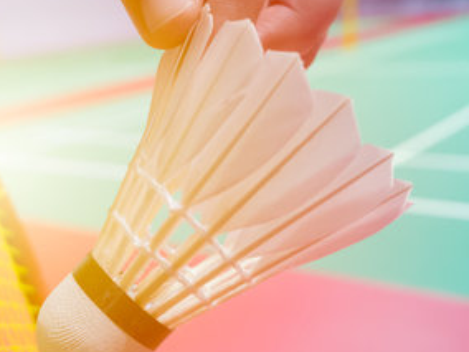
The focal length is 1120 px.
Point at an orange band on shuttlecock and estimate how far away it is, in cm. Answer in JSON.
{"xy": [119, 304], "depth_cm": 24.9}
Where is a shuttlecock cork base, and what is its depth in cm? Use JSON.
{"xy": [94, 329], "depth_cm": 24.9}
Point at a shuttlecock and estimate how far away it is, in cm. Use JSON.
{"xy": [217, 200], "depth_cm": 24.7}
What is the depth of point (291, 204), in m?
0.24
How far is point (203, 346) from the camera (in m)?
0.37
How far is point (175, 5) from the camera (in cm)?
24.8
